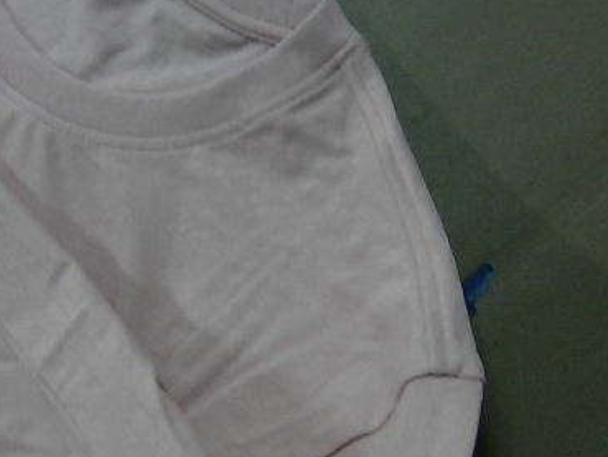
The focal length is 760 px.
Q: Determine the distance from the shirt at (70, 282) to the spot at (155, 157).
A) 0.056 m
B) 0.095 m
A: A) 0.056 m
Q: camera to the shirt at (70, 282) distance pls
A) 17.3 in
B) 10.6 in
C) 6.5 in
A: B) 10.6 in
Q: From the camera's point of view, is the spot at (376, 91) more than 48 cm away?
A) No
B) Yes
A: A) No
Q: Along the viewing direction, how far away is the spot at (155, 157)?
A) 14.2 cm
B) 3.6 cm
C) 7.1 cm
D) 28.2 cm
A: D) 28.2 cm
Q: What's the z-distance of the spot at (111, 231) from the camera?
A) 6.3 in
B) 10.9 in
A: B) 10.9 in
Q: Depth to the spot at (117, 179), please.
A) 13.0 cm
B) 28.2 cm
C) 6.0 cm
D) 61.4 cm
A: B) 28.2 cm
